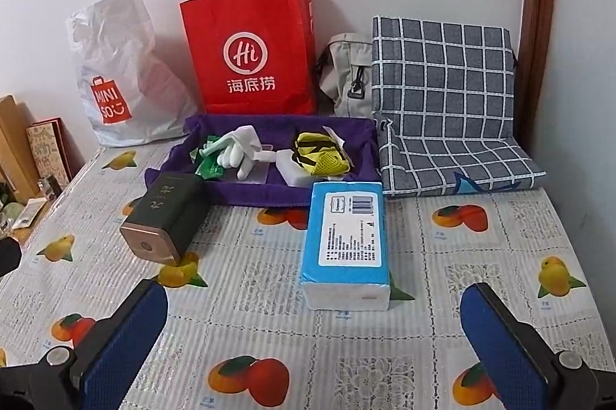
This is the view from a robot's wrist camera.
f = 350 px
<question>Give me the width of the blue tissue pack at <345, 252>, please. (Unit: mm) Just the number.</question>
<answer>86</answer>
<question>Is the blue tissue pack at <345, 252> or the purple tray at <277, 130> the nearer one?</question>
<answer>blue tissue pack</answer>
